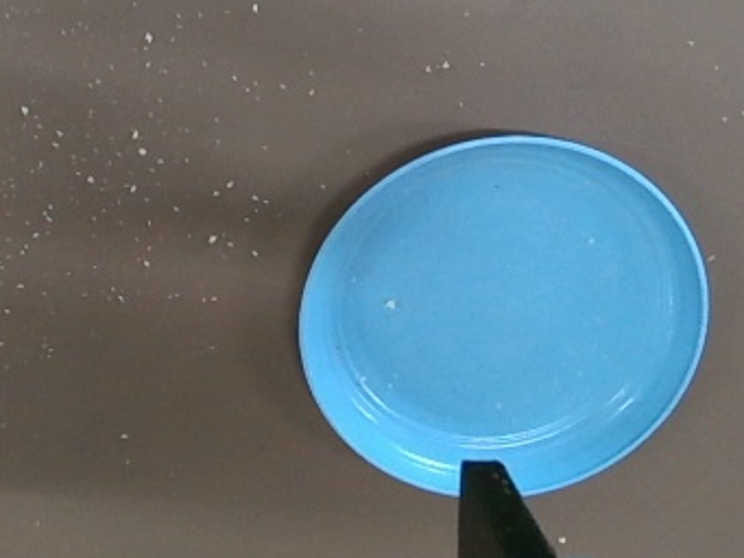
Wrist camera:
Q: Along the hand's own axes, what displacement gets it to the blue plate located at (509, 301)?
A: 5.2 inches right, 1.3 inches down and 10.2 inches forward
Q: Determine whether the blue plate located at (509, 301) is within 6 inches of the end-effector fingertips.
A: no
